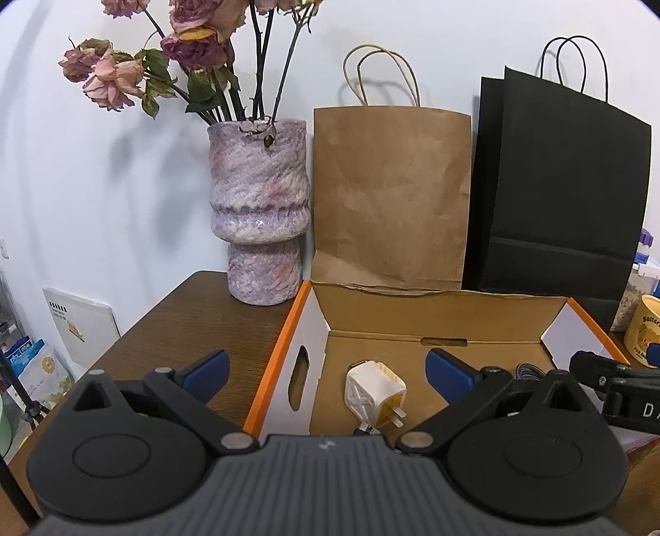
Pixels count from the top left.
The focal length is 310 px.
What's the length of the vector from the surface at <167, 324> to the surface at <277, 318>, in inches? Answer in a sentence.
The straight-line distance between the surface at <167, 324> and the surface at <277, 318> is 5.9 in.

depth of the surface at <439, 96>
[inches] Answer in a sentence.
The range from the camera to the surface at <439, 96> is 13.9 in.

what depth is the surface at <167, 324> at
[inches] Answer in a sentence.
From the lens, the surface at <167, 324> is about 14.3 in away.

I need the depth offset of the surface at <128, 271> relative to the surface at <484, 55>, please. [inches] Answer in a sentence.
The depth of the surface at <128, 271> minus the depth of the surface at <484, 55> comes out to 11.1 in.

